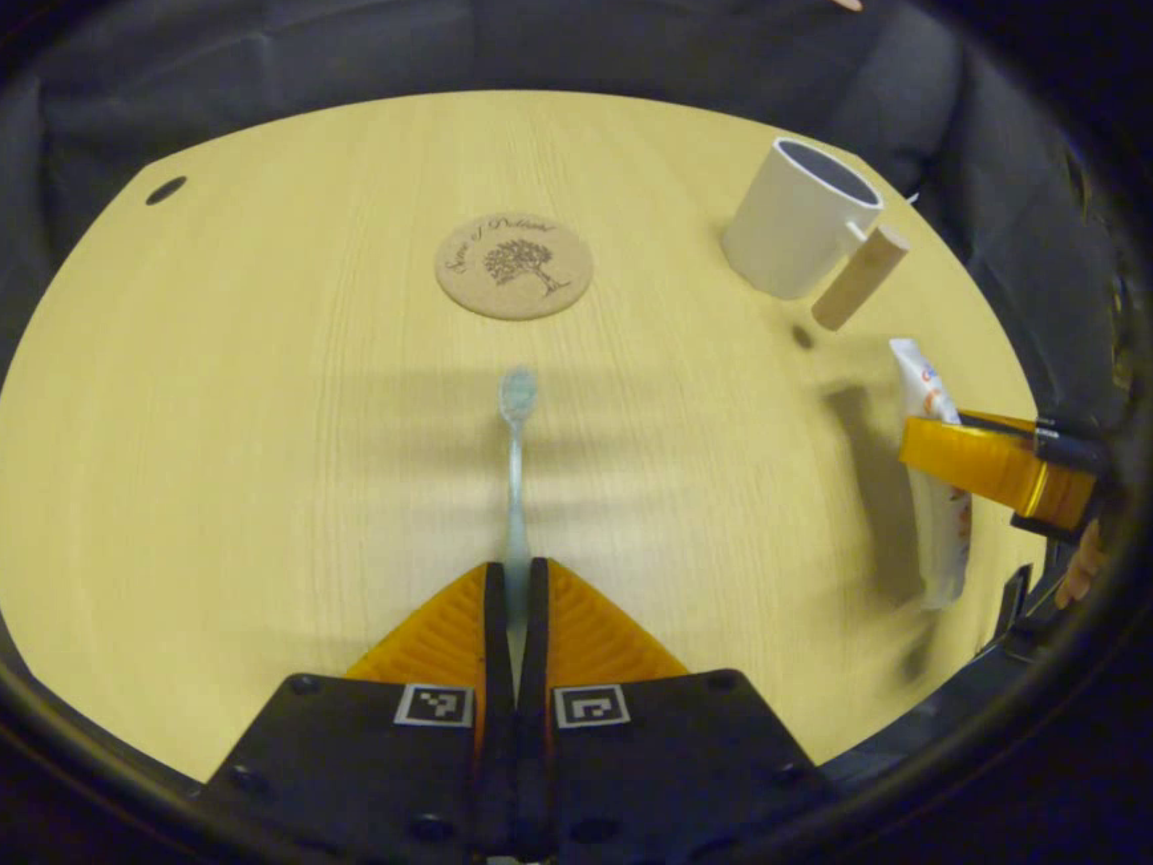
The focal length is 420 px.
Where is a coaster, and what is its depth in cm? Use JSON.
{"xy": [513, 265], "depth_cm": 25.3}
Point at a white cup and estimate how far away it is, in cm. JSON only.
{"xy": [809, 211], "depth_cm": 18.8}
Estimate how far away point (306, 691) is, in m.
0.060
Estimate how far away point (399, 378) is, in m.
0.217
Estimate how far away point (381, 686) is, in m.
0.069
